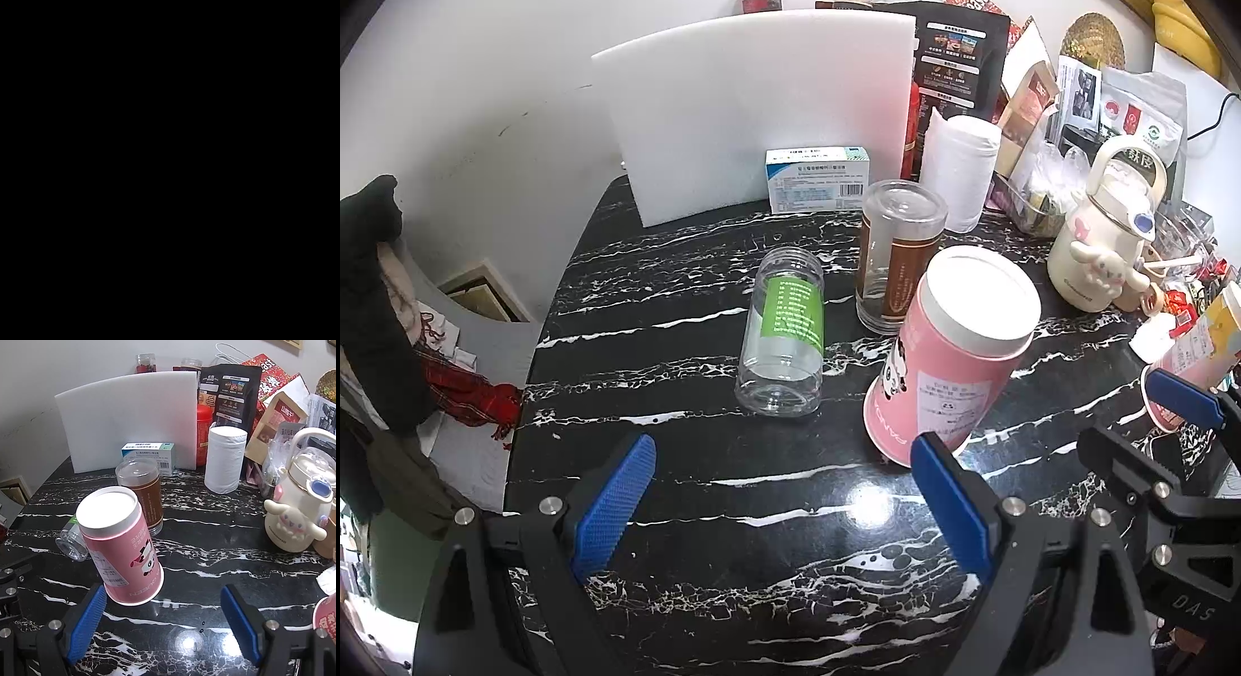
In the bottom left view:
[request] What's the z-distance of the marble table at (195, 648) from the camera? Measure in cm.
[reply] Somewhere near 19.7 cm.
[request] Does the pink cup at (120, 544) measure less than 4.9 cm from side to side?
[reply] no
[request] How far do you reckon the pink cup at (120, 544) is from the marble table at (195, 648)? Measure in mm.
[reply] Best guess: 154 mm.
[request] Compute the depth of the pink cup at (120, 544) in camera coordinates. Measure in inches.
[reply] Its depth is about 6.4 in.
